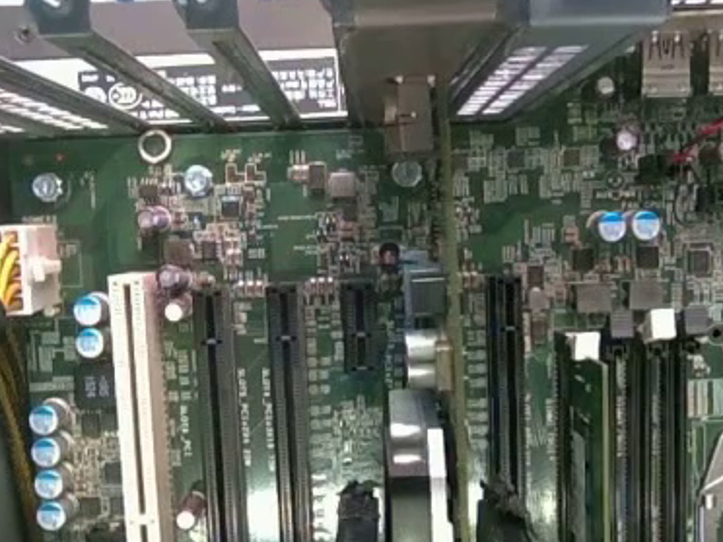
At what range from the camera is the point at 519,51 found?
123 millimetres

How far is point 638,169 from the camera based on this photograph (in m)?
0.213

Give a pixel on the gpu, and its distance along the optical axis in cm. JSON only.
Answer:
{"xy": [420, 488], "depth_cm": 13.4}

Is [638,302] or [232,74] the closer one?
[232,74]

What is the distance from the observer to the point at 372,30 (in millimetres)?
110

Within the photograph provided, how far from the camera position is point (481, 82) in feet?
0.497

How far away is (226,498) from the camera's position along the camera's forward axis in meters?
0.220

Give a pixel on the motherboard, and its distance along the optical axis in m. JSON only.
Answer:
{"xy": [687, 199], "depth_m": 0.214}

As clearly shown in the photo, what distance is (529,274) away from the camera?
21.7 centimetres

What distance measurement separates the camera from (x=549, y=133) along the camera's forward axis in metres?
0.215

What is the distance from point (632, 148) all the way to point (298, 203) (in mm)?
95

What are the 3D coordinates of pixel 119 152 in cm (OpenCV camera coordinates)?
(-6.7, -3.3, 21.6)

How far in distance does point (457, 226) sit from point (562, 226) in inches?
1.18

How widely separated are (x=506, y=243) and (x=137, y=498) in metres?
0.124

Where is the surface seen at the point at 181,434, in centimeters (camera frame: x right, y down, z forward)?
(-5.1, 4.7, 22.0)

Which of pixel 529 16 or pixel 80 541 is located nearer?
pixel 529 16

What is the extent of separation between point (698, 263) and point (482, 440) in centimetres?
8.0

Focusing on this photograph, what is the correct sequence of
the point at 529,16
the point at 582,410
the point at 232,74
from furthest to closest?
the point at 582,410 → the point at 232,74 → the point at 529,16

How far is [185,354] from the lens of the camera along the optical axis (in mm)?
218
